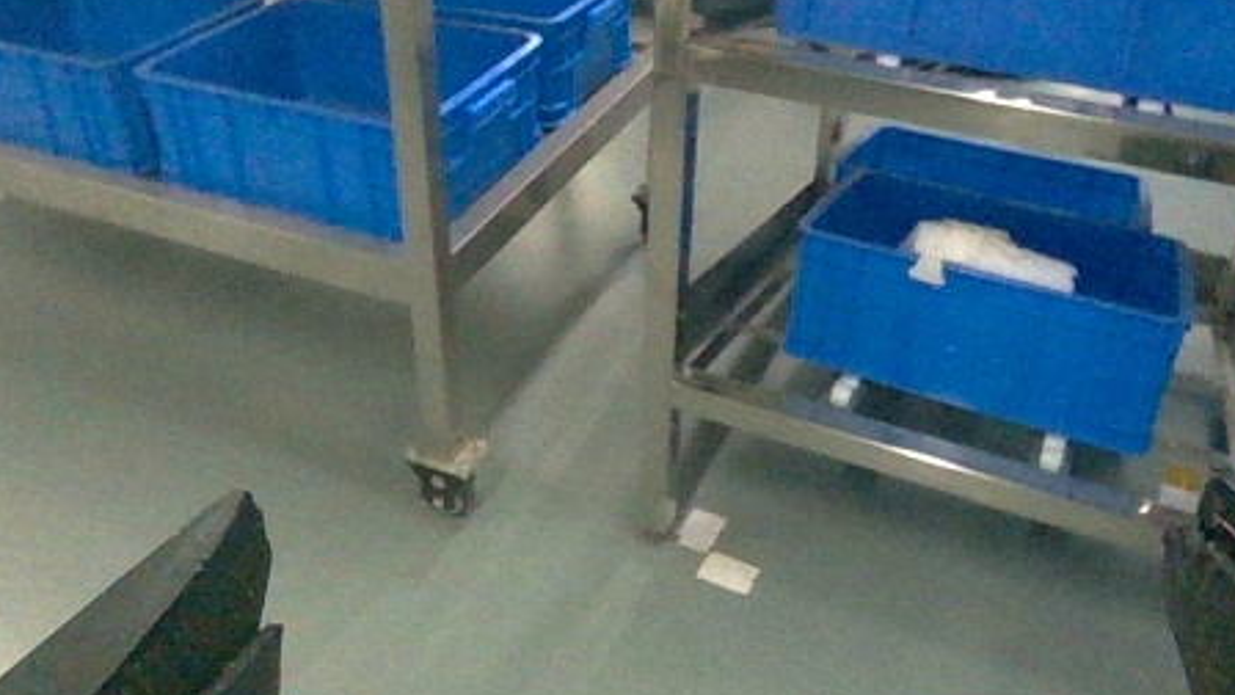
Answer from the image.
Q: Is the left half of the image free of the dark blue crate at x=1079, y=365?
A: yes
Q: To centre the dark blue crate at x=1079, y=365, which direction would be counterproductive to pan, left or right?
A: left
